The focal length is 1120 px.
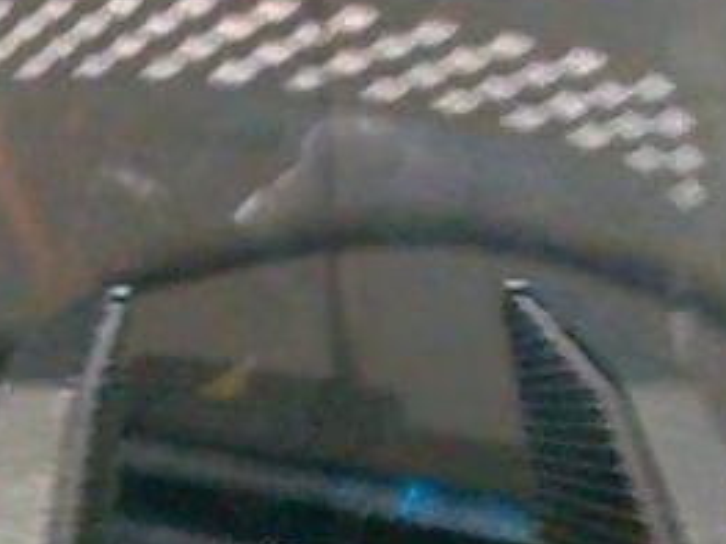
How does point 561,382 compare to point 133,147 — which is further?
point 133,147

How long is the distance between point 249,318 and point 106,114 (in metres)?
0.080

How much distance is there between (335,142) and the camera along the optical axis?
0.339m

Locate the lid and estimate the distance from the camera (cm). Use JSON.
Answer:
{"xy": [329, 15], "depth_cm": 33.0}

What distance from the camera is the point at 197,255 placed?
0.353 metres

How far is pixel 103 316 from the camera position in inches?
3.80

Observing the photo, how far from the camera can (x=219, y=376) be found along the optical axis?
0.357 metres

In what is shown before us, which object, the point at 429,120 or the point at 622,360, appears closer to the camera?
the point at 622,360

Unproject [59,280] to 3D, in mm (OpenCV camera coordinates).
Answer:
(-100, 3, 361)

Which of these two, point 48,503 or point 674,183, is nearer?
point 48,503

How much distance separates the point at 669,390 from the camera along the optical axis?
9.2cm

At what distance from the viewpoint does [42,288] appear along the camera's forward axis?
1.188 feet

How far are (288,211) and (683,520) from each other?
270 millimetres

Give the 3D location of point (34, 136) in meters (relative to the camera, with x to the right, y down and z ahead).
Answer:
(-0.108, -0.044, 0.354)

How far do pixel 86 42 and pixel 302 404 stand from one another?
0.439 feet

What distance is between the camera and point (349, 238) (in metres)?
0.344

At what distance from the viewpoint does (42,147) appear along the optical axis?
35.4 centimetres
